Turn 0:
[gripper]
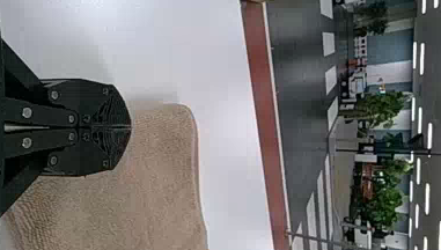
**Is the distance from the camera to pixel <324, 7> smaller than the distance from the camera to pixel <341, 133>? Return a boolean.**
true

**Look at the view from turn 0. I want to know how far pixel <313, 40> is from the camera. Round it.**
That's 5.1 meters.

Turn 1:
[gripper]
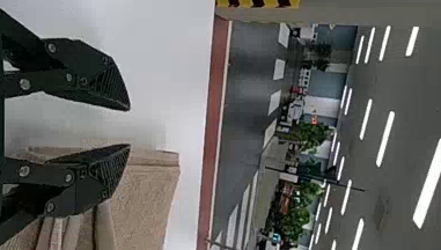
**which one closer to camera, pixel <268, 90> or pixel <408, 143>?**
It's pixel <408, 143>.

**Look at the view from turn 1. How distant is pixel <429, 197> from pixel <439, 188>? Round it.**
Just about 0.2 meters.

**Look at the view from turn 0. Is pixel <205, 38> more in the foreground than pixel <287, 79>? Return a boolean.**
true

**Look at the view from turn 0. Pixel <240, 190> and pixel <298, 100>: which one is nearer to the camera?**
The closer one is pixel <240, 190>.

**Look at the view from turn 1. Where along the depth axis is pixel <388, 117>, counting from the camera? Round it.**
5.7 meters from the camera.

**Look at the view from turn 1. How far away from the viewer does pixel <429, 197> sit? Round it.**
It's about 3.4 meters away.

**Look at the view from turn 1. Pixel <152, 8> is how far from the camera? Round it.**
0.3 meters from the camera.

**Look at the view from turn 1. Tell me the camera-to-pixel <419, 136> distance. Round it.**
I'd estimate 4.1 meters.

